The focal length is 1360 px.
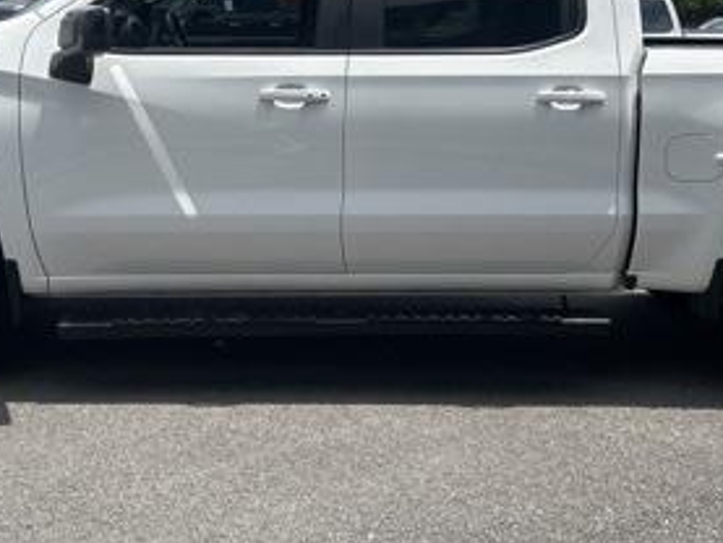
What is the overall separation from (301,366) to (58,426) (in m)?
1.23

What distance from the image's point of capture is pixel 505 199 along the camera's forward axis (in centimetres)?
540

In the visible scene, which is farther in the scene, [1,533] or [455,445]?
[455,445]

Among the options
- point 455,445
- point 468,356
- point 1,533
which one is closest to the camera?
point 1,533

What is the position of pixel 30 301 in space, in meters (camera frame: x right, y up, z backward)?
(-1.39, -0.12, -5.79)

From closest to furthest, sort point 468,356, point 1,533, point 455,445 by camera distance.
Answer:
point 1,533
point 455,445
point 468,356

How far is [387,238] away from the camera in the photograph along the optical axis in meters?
5.40

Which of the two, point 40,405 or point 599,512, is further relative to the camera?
point 40,405

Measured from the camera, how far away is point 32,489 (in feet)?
15.0

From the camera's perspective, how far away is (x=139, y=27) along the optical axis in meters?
5.36

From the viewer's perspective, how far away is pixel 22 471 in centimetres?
474

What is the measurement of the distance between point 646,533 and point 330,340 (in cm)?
243

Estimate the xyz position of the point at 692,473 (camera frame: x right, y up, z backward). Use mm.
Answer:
(1173, -710, -4910)

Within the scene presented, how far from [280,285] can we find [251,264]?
0.15 m

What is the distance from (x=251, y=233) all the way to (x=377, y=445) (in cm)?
95

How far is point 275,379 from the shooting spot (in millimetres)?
5849

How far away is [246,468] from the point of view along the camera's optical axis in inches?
189

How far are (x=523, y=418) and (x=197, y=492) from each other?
58.1 inches

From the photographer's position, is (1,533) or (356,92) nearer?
(1,533)

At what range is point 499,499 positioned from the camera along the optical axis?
4.59 meters

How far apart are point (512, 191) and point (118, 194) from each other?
154 centimetres

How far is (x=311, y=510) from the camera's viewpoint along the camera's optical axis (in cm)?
446

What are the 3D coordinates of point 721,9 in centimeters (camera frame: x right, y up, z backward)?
(1871, 1358, -6962)
